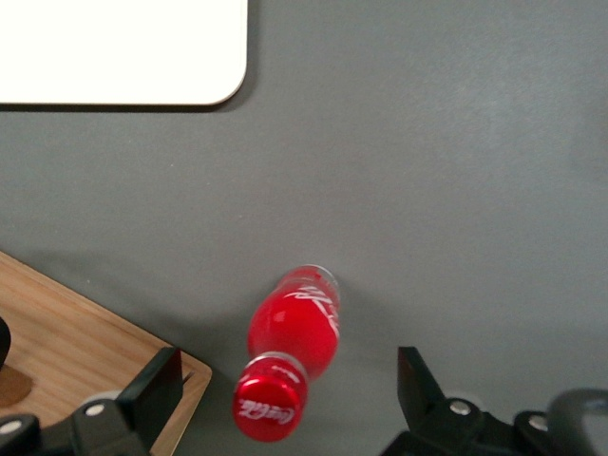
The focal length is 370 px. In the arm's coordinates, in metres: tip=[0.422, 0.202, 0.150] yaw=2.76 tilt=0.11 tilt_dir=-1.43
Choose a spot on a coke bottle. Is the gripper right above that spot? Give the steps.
Coke bottle: at (292, 337)
Where the gripper would land: (285, 354)
Error right in the picture: about -0.001 m
Error up in the picture: about -0.004 m
Picture right, in the arm's axes = (cos(yaw), sin(yaw)) = (cos(2.76), sin(2.76)) = (-0.928, 0.372)
Picture up, in the arm's axes = (-sin(yaw), cos(yaw)) = (-0.372, -0.928)
Move = error right * picture right + error up * picture up = -0.001 * (-0.928, 0.372) + (-0.004) * (-0.372, -0.928) = (0.002, 0.003) m
Goal = tip + move = (0.422, 0.202) + (0.002, 0.003) = (0.424, 0.205) m
Length of the move = sqrt(0.002^2 + 0.003^2) = 0.004 m
Lined up (within 0.02 m)? 0.004 < 0.02, so yes
